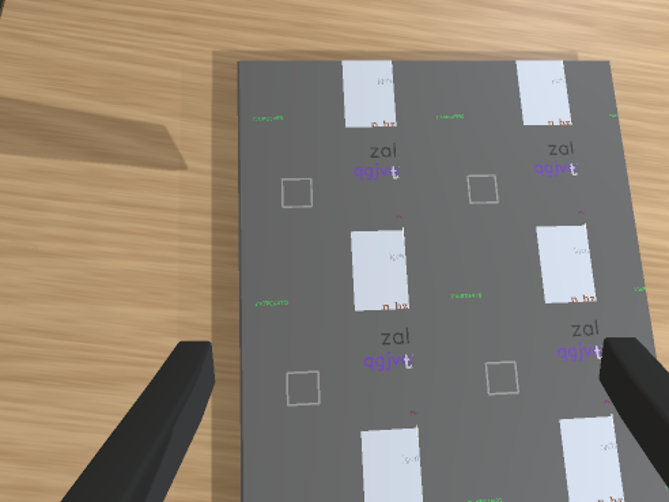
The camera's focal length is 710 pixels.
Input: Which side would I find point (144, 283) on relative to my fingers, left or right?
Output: left
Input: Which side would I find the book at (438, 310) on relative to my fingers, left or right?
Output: right
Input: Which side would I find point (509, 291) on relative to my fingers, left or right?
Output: right
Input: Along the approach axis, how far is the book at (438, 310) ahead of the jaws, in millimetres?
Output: 95
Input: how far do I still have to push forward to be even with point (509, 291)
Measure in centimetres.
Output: 10
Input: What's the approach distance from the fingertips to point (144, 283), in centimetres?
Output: 10
